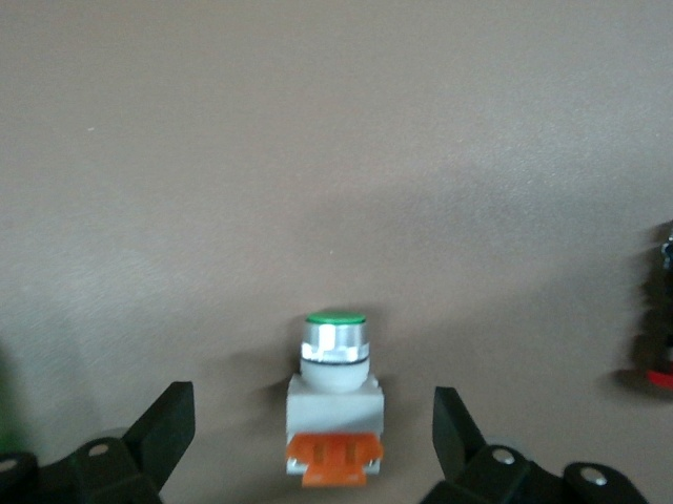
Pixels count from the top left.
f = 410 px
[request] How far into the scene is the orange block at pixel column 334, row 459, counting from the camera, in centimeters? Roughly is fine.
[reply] 15 centimeters
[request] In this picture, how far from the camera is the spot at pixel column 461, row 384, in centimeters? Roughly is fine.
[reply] 18 centimeters
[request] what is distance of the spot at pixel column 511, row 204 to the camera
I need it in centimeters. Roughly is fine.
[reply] 18 centimeters
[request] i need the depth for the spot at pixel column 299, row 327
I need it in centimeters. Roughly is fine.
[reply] 18 centimeters
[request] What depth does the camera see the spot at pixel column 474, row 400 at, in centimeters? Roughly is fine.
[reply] 18 centimeters
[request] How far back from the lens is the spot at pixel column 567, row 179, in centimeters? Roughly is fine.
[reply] 18 centimeters
